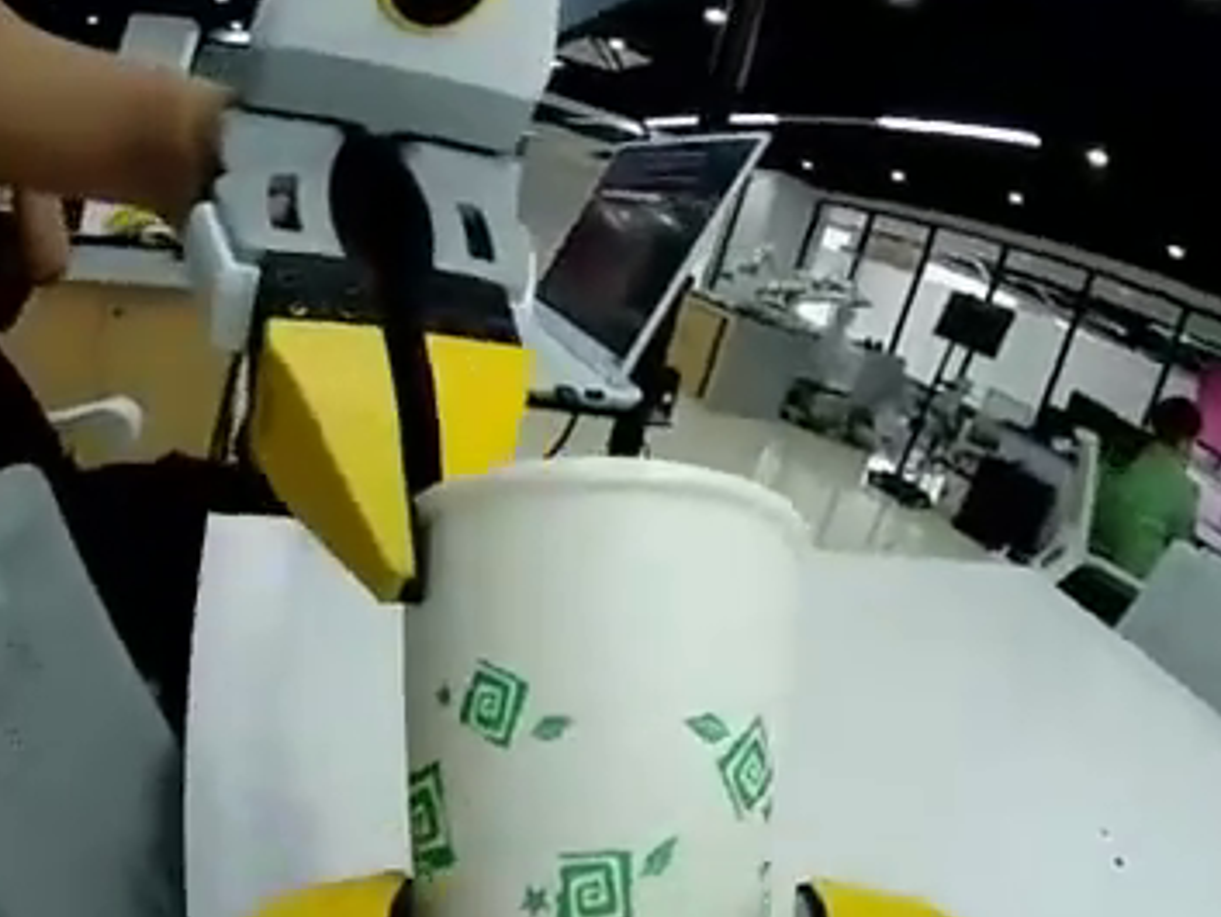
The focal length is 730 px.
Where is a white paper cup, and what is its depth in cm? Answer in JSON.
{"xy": [603, 631], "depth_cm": 9.4}
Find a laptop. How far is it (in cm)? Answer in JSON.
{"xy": [648, 223], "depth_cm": 63.9}
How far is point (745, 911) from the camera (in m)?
0.097
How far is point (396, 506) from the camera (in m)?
0.106
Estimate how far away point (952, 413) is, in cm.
474.9
